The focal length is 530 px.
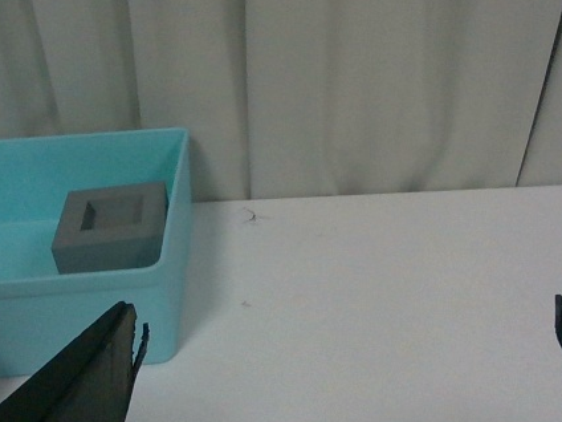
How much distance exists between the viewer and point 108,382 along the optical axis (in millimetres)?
88

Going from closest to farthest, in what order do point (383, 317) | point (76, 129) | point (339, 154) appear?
point (383, 317) < point (76, 129) < point (339, 154)

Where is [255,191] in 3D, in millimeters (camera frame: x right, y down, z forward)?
(-30, -23, 623)

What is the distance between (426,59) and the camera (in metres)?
0.538

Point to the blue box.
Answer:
(21, 283)

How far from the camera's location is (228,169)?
604 mm

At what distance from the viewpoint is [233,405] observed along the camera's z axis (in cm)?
39.6

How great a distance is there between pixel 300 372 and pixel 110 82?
1.114ft

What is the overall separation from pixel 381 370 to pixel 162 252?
0.194 metres

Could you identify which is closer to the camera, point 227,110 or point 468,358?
point 468,358

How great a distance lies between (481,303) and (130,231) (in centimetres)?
31.5

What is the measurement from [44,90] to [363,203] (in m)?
0.370

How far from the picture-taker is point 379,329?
0.456 m

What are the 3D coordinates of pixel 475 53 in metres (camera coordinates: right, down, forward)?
(0.197, -0.160, 0.526)

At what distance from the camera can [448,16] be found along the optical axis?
0.511 m

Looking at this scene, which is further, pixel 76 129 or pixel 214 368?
pixel 76 129

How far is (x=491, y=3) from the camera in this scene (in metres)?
0.494

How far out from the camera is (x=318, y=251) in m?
0.543
